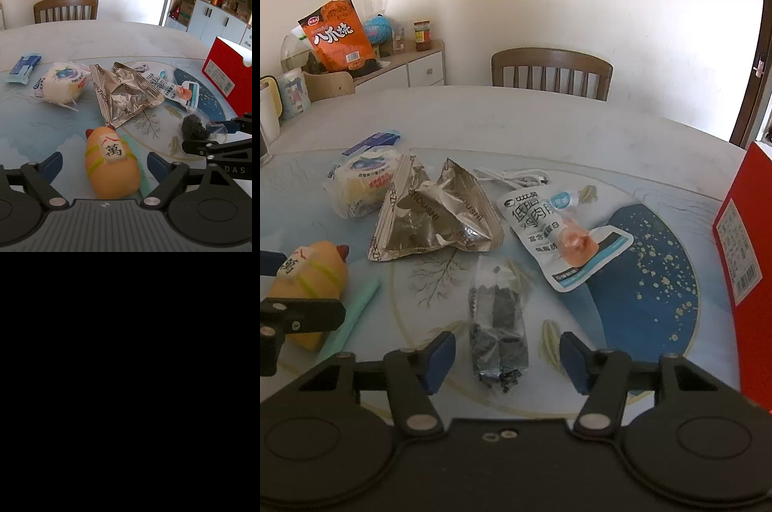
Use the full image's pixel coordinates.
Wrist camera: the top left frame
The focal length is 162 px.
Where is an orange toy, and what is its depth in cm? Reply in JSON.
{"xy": [112, 167], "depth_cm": 12.8}
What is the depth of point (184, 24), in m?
2.159
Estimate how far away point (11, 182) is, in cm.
8.0
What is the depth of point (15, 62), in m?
0.298
